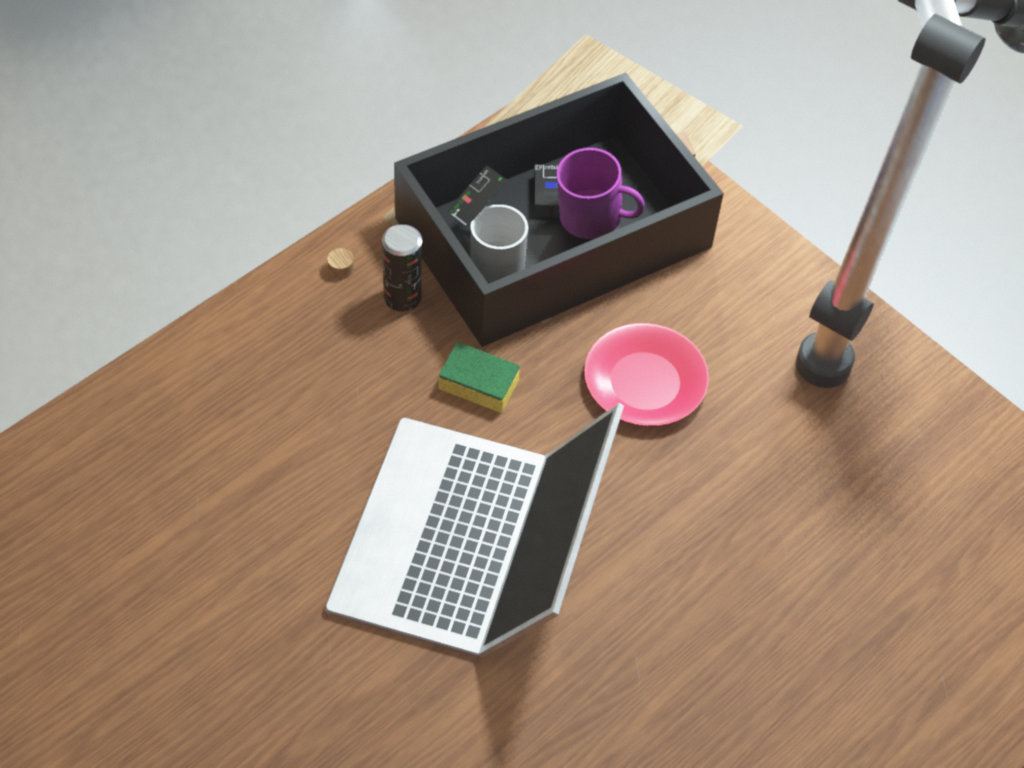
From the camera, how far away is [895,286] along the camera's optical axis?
130.31 inches

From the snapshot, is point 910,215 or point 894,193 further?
point 910,215

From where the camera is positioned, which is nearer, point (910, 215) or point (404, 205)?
point (404, 205)

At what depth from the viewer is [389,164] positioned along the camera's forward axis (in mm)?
3427

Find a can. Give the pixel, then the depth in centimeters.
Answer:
(402, 268), 236.5 centimeters

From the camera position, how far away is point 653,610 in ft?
7.234

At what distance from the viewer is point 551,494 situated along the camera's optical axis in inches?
87.04

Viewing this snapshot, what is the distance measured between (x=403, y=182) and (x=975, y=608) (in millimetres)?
953

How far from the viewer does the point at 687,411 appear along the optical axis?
2351 mm

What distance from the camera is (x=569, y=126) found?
2.571 metres

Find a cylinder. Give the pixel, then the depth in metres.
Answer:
(340, 263), 2.463 metres

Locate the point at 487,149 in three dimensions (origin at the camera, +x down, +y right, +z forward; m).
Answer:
(-0.335, -0.035, 2.512)

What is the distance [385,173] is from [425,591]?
139.9cm

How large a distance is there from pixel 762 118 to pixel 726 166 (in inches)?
6.07

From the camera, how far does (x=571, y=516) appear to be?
6.914ft

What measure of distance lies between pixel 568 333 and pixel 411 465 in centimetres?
31.0

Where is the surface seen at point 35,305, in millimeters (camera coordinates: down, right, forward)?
(-143, -867, 3200)

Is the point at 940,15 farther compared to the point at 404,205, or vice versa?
the point at 404,205

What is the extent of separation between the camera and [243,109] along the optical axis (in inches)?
137.50
